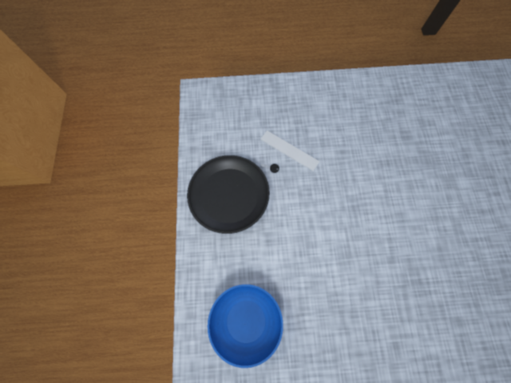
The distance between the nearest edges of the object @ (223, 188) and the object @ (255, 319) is 4 in.
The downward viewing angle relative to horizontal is 72°.
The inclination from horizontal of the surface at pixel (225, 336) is 31°.
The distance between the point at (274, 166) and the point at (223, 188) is 5 in.
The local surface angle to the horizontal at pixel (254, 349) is 33°.
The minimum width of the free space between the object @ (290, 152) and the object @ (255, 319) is 10 in.
